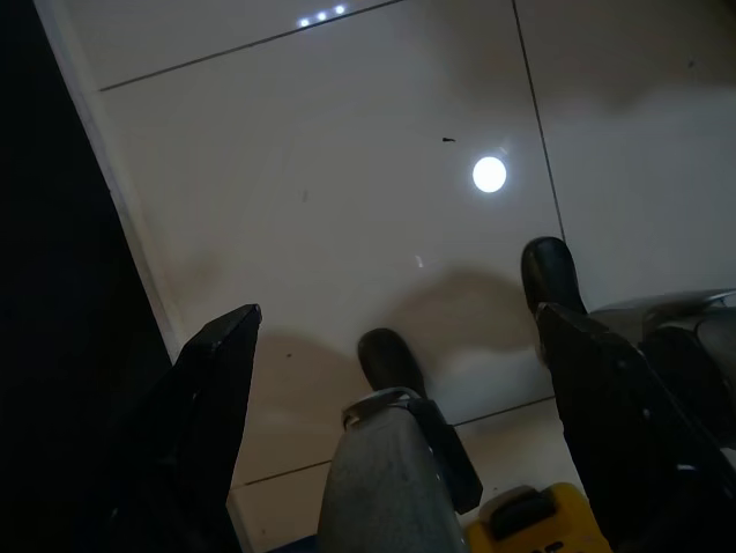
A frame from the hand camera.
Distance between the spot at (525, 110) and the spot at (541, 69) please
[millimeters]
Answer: 55
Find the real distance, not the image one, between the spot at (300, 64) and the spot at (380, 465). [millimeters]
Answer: 533
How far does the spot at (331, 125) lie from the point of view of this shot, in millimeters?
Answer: 613
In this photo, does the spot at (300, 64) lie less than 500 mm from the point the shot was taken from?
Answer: no
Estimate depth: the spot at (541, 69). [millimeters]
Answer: 603
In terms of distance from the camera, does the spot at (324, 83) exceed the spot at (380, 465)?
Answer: yes
